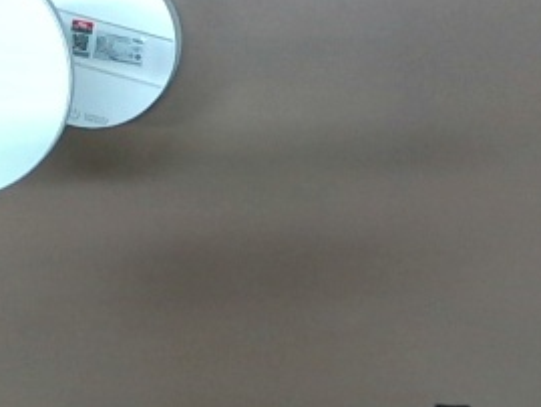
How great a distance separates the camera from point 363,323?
2.022ft

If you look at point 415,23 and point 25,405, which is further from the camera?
point 25,405

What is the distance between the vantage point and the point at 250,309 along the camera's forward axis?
0.612 m

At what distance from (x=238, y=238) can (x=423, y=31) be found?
0.205 meters

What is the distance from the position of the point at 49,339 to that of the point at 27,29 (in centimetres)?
34.7

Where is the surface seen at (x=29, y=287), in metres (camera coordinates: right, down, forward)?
(-0.186, 0.064, 0.606)

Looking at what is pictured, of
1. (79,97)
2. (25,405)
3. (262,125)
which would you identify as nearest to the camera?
(79,97)

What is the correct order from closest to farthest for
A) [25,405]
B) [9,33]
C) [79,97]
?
[9,33], [79,97], [25,405]

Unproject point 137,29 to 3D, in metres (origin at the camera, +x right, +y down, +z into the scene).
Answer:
(-0.091, -0.119, 0.522)

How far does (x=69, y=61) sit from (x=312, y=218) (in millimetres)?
292

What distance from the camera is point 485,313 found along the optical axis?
24.23 inches

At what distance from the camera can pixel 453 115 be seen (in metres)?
0.572

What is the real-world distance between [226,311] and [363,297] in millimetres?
106

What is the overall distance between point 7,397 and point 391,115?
37.4cm

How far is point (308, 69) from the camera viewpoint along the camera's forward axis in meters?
0.561

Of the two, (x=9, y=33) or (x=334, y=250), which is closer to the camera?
(x=9, y=33)

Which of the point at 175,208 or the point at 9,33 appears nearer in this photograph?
the point at 9,33

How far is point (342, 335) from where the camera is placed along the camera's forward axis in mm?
619

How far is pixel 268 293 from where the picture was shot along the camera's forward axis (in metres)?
0.609

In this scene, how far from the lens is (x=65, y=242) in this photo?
23.46 inches

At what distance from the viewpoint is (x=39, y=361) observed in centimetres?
62.3

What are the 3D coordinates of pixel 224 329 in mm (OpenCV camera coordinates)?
(-36, 96, 617)

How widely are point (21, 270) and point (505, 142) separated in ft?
1.243
